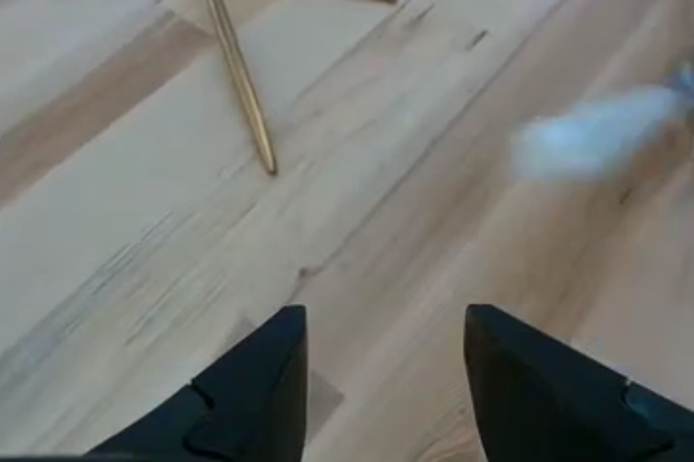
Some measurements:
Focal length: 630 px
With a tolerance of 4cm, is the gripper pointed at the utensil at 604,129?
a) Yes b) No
b
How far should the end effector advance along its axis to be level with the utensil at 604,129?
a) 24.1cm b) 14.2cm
b
